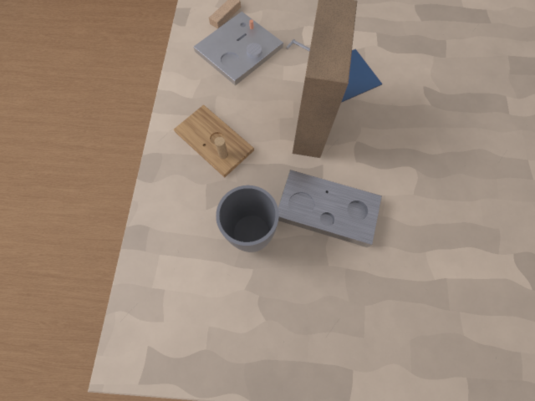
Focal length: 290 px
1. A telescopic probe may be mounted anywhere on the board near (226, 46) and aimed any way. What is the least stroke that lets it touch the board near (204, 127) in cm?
7
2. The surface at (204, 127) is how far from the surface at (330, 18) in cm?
23
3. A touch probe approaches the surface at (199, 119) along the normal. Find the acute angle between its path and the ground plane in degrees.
90
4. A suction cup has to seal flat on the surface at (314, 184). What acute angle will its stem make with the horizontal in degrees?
90
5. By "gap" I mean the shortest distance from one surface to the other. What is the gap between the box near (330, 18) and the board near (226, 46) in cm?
9
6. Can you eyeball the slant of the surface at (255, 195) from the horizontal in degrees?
88
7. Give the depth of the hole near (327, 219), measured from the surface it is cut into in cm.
1
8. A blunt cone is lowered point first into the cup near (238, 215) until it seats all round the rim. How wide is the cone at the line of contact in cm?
6
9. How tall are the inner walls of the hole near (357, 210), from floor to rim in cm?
1
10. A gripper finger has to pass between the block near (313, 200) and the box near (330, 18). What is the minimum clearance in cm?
4
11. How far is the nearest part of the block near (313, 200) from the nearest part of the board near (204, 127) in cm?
7
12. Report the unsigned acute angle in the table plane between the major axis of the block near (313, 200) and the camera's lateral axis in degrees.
17
